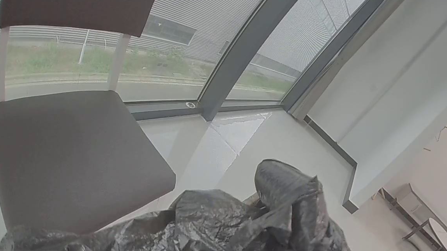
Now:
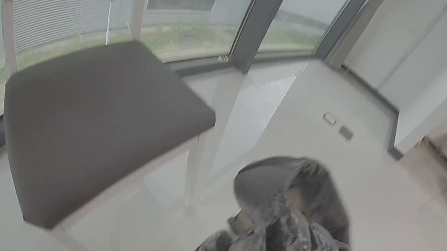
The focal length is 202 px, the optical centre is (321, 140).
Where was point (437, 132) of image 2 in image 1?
[392, 185]
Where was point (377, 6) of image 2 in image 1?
[342, 64]
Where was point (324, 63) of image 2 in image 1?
[288, 114]
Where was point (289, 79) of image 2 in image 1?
[252, 129]
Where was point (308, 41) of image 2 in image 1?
[278, 87]
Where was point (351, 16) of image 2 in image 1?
[318, 72]
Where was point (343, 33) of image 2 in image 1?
[309, 87]
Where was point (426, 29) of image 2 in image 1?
[386, 88]
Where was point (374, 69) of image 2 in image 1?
[336, 123]
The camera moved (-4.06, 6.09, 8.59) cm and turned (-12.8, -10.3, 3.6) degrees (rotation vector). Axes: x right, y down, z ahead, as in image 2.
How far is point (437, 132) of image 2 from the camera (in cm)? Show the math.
Match in image 1: (392, 185)
Lens distortion: too large to triangulate
Depth by eye: about 261.7 cm
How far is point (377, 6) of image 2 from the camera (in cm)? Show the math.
Match in image 1: (342, 64)
Lens distortion: too large to triangulate
Depth by eye: about 215.0 cm
